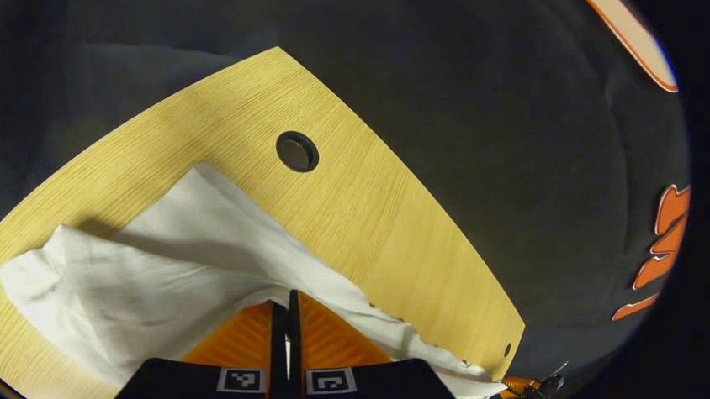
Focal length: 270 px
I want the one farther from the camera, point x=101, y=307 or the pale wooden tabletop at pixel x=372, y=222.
pale wooden tabletop at pixel x=372, y=222
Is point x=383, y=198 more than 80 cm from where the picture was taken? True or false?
false
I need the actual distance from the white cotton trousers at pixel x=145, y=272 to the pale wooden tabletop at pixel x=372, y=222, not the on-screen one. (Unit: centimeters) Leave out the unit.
26.8
